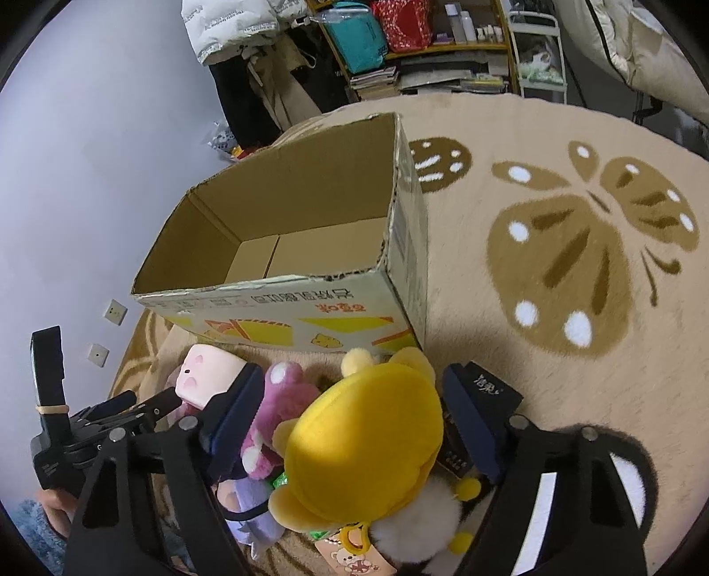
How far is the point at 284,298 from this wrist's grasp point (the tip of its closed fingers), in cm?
5.0

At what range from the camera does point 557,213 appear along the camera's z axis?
19.9cm

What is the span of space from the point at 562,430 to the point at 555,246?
151 millimetres

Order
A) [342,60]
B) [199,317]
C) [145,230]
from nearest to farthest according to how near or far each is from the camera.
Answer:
[199,317] → [342,60] → [145,230]

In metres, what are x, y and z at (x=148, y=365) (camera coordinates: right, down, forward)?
(-0.317, 0.110, 0.324)

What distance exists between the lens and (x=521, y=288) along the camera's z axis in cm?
18.7

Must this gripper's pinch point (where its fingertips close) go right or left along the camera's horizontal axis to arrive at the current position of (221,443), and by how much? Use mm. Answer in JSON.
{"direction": "left", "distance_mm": 42}

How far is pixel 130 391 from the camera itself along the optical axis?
230 millimetres

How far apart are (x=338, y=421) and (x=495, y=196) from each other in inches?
9.75

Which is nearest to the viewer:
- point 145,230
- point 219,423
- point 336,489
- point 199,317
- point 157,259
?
point 219,423

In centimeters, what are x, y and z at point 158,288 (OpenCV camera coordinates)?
(-19.8, -0.6, 22.6)

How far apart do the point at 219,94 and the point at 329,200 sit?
1065 mm

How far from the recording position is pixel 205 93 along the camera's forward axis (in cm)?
89.1

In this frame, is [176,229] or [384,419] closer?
[384,419]

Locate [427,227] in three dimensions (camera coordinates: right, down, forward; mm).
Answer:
(69, -62, 246)

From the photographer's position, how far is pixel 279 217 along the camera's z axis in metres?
0.29

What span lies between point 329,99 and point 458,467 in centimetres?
133.8

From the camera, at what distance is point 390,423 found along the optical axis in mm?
108

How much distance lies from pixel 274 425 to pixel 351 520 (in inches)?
2.53

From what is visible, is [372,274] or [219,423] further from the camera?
[372,274]

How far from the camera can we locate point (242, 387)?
8.9 centimetres

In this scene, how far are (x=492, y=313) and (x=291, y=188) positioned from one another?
8.32 inches

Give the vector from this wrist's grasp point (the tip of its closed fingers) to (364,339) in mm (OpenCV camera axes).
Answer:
(6, -8, 46)

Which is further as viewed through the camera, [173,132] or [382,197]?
[173,132]

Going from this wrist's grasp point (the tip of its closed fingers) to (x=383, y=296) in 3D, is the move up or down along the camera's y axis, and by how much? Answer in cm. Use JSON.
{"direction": "up", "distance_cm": 3.6}

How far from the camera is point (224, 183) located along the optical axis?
248mm

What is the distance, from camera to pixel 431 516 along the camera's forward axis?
0.11m
